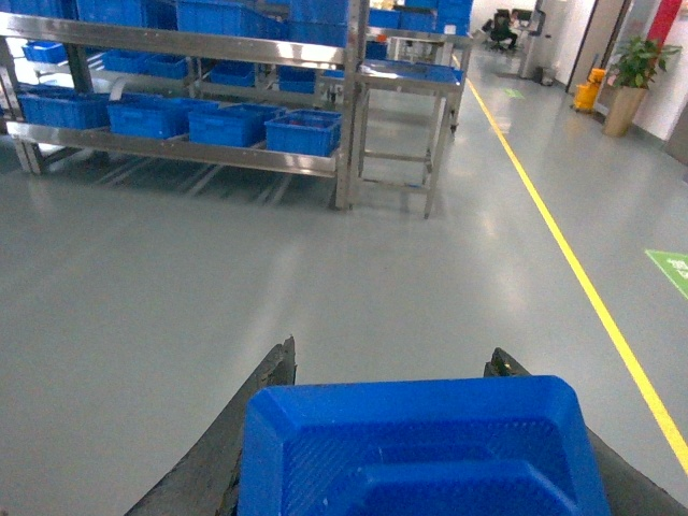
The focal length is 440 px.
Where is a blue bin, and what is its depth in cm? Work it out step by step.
Position in the image: (490, 446)
Edge pixels: (244, 446), (590, 446)
Size in the image = 590 − 244 = 346 px
True size ≈ 5.1 cm
Distance from the camera = focal length × true size / size in the image = 440 × 5.1 / 346 = 6.5 cm
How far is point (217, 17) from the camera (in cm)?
206.0
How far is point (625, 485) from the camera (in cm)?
6.3
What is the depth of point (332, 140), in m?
2.42
